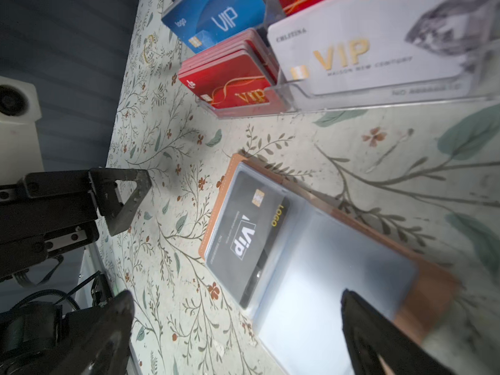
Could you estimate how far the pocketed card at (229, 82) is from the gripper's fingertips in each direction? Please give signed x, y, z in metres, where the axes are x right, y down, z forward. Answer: (-0.006, -0.122, 0.065)
